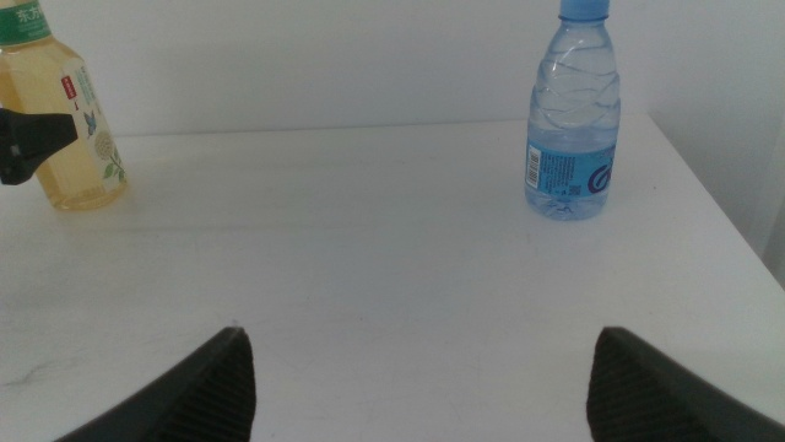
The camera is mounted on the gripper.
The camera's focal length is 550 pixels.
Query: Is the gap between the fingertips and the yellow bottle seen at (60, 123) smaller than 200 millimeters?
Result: nope
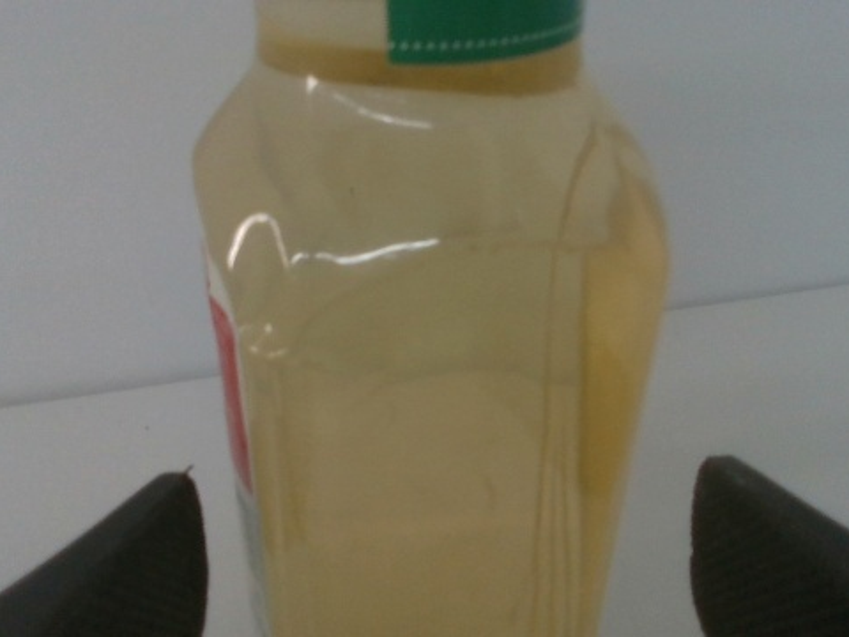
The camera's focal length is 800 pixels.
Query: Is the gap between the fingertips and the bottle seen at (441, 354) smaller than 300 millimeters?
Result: yep
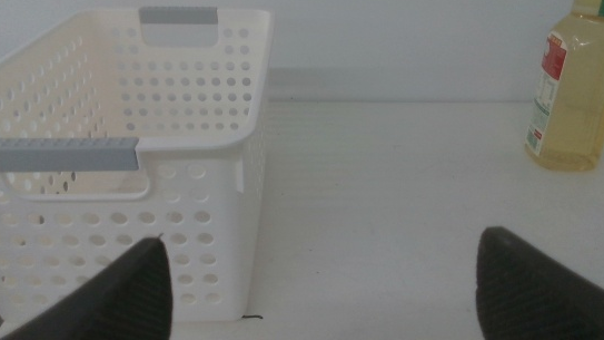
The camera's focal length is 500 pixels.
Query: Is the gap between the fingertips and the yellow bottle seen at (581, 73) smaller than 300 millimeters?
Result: nope
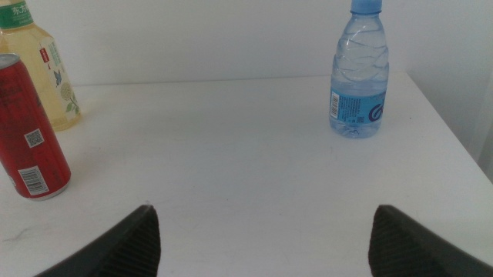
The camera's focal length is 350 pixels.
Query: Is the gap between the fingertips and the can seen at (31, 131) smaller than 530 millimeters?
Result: yep
